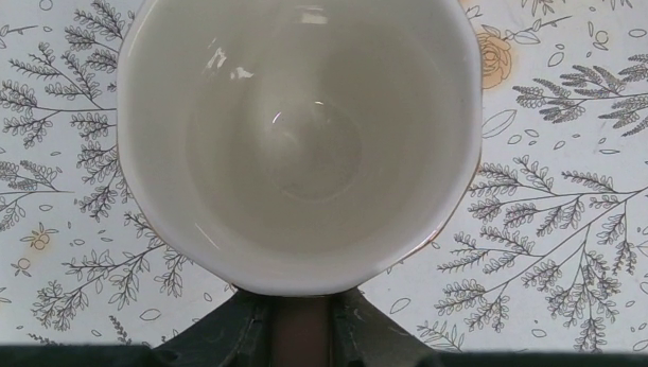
The z-distance from the camera to the surface at (x=351, y=7) is 11.1 cm.
Looking at the surface at (x=30, y=220) and the pink mug at pixel (x=298, y=125), the one further back is the surface at (x=30, y=220).
The surface at (x=435, y=30) appears at a camera distance of 10.6 cm.
